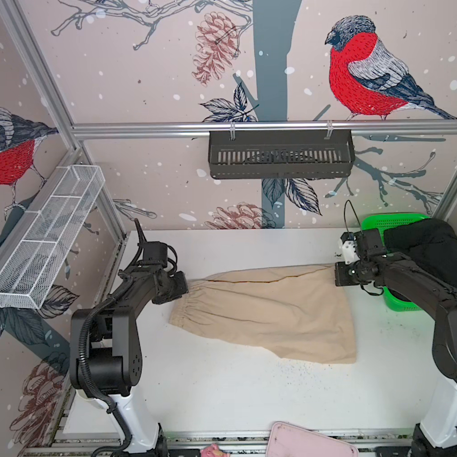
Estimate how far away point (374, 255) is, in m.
0.776
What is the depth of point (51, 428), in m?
0.851
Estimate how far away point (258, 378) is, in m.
0.867
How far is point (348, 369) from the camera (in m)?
0.895
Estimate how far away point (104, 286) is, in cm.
114.0
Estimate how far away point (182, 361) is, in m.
0.917
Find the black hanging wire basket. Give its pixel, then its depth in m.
(247, 154), 0.953 m
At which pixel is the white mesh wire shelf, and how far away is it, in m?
(26, 278), 0.711 m
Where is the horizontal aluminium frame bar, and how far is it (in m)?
(219, 129), 0.937 m
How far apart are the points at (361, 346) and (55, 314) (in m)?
0.860
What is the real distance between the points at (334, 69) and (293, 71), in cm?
10.8
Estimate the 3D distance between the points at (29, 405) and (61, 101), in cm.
78.0
